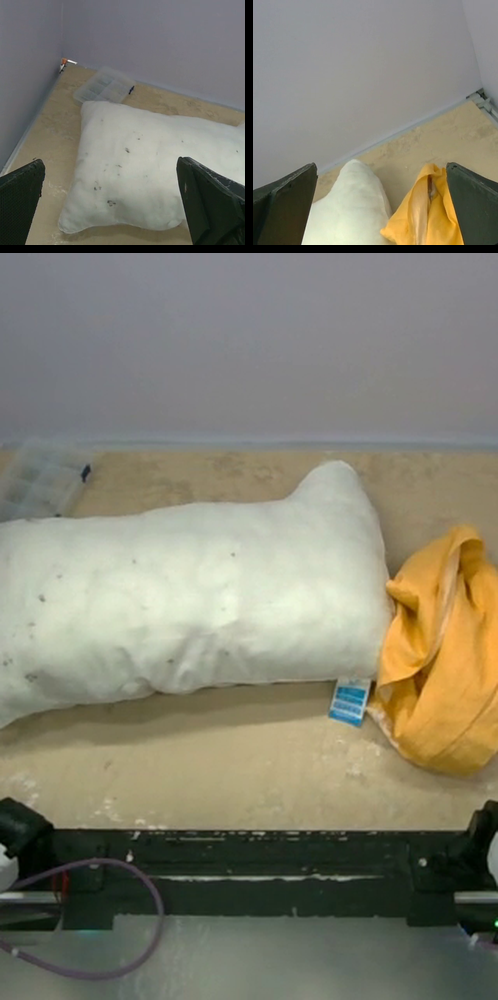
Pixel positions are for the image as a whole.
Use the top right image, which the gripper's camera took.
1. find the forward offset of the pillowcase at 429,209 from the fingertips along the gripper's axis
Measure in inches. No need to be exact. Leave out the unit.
4
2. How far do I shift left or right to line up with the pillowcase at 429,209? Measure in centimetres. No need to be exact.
right 9
